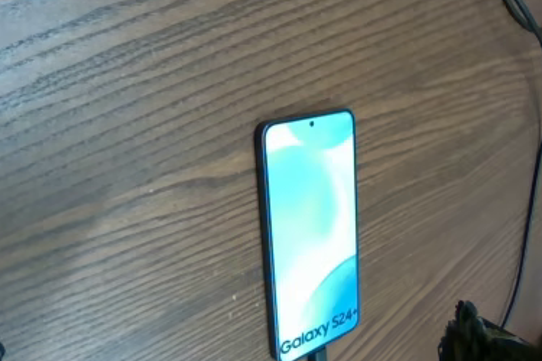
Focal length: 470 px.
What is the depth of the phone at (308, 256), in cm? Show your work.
Physical size ≈ 15.5 cm
Endpoints: (305, 115), (311, 350)
Size in the image = √((311 − 305)² + (350 − 115)²) = 235 px
Distance = focal length × physical size ÷ size in the image = 470 × 15.5 ÷ 235 = 31.0 cm
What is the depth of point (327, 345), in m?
0.33
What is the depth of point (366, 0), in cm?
30.8
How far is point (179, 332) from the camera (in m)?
0.26
